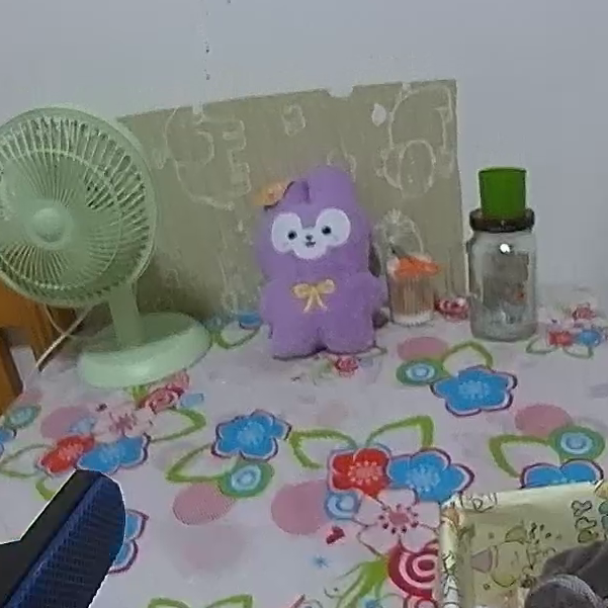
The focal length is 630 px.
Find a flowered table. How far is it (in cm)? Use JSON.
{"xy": [224, 518], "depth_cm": 46.1}
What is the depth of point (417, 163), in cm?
76.5
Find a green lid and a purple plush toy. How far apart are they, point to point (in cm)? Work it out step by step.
Green lid: at (503, 193), depth ≈ 64.2 cm
Purple plush toy: at (312, 267), depth ≈ 69.0 cm
Gap in the image plane ≈ 21.9 cm
Depth gap = 69.0 − 64.2 = 4.8 cm
Total distance = √(gap in the image plane² + depth gap²) = √(21.9² + 4.8²) = 22.4 cm
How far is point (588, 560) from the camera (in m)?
0.28
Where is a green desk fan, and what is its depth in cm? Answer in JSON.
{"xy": [72, 225], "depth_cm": 55.6}
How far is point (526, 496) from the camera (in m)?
0.32
